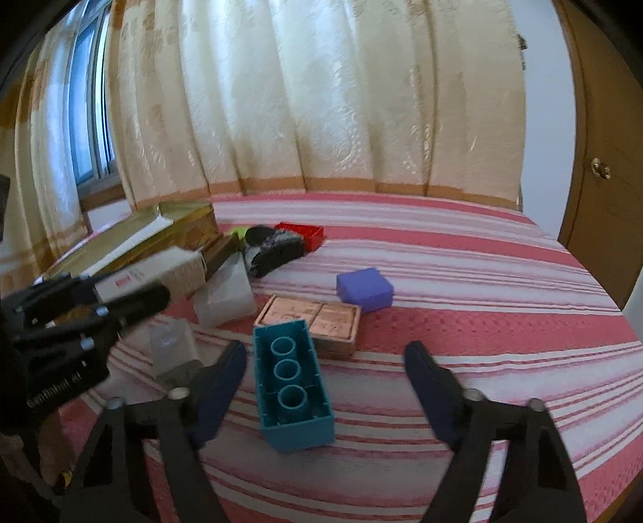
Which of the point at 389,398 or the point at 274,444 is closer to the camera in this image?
the point at 274,444

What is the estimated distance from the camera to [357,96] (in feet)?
1.239

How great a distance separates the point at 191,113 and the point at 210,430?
23.69 inches

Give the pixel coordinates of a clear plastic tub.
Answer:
(225,298)

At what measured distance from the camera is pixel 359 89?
1.219 feet

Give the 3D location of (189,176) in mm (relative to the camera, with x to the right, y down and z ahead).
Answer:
(-341, -256, 521)

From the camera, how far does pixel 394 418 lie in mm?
125

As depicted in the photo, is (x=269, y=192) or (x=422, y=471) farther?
(x=269, y=192)

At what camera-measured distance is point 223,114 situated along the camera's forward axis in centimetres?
44.2

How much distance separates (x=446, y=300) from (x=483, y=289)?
0.184 ft

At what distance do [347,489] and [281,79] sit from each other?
585 millimetres

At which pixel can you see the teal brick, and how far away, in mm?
(291, 382), 111 mm

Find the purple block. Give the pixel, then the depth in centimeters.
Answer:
[364, 290], 20.0 centimeters

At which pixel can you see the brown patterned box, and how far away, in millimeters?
(318, 322), 174 millimeters

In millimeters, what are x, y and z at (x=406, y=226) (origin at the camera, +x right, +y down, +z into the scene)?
(123, -76, 352)

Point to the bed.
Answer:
[482,281]

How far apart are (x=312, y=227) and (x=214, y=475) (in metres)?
0.275

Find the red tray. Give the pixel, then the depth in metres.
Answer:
[302, 233], 0.299 metres

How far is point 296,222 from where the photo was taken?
1.246ft

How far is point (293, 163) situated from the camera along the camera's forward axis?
0.487m

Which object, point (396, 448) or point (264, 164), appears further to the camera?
point (264, 164)

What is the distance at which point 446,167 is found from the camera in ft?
1.428

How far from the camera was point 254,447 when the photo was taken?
0.112 meters
